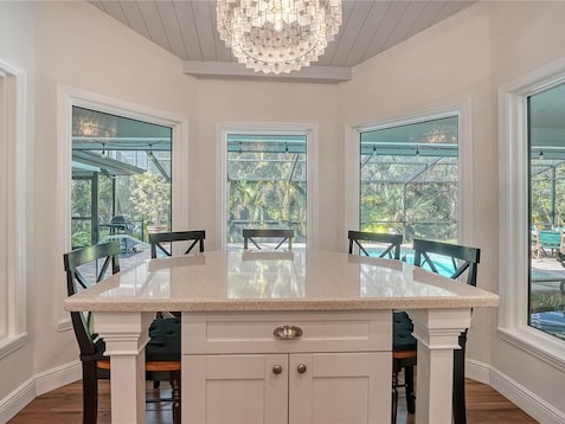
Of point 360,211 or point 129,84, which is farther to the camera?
point 360,211

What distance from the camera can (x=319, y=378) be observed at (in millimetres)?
1189

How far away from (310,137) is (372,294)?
2.45 metres

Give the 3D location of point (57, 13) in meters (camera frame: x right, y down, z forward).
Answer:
(-1.52, -1.34, 2.22)

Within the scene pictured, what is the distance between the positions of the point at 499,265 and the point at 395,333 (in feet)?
3.80

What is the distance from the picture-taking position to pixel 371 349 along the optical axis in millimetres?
1205

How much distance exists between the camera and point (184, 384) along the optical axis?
1.14m

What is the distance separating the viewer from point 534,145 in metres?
2.28

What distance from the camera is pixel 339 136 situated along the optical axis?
11.2 ft

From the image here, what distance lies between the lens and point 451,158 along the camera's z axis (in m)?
2.80

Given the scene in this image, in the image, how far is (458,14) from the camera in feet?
8.45

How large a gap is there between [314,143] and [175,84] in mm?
1416

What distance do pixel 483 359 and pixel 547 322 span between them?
0.52 meters

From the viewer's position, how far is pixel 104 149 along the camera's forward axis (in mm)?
2650

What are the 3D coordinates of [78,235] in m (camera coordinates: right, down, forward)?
(-1.51, 0.17, 2.44)

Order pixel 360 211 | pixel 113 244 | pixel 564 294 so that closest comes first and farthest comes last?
pixel 113 244
pixel 564 294
pixel 360 211

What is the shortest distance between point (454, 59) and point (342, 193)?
4.59 feet

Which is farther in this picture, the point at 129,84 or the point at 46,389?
the point at 129,84

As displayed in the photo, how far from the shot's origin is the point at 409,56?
2.89 metres

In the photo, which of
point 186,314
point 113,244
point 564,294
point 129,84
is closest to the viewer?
point 186,314

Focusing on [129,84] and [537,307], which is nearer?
[537,307]

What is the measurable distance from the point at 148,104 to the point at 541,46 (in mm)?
2719

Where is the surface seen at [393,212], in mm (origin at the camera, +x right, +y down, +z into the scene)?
(1007, 5, 3201)
